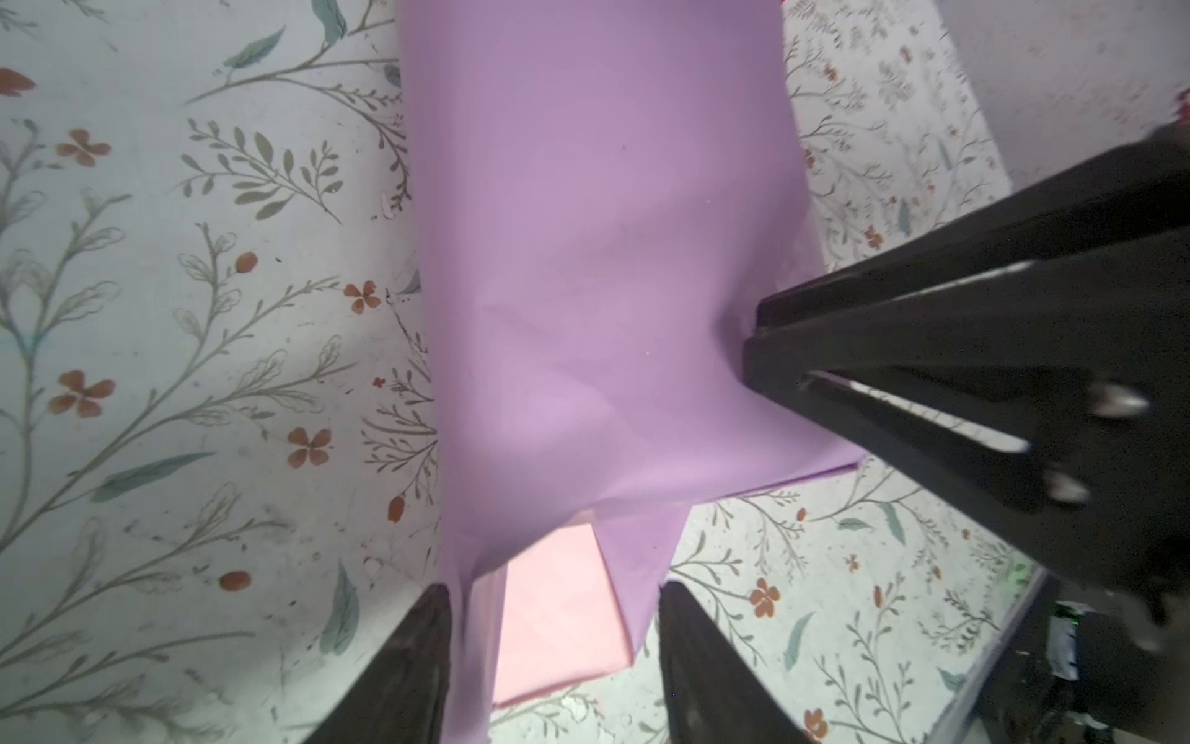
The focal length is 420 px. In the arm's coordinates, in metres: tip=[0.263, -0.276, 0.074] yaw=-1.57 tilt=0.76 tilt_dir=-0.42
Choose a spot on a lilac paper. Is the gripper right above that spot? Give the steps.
Lilac paper: at (613, 199)
Spot straight below the gripper: (485, 550)
Offset right in the picture ≈ 0.014 m
Offset up in the picture ≈ 0.097 m
Picture right, in the arm's axes = (cos(yaw), sin(yaw)) = (cos(-1.57), sin(-1.57)) = (0.001, -1.000)
Picture up, in the arm's axes = (-sin(yaw), cos(yaw)) = (1.000, 0.001)
Move = offset right · picture right + offset up · picture up = 0.014 · (0.001, -1.000) + 0.097 · (1.000, 0.001) = (0.097, -0.014) m
New position = tip + move = (0.263, -0.276) + (0.097, -0.014) = (0.360, -0.290) m
Distance to move = √(0.097² + (-0.014)²) = 0.098 m
Lined up (within 0.02 m)? 0.098 ≥ 0.02, so no
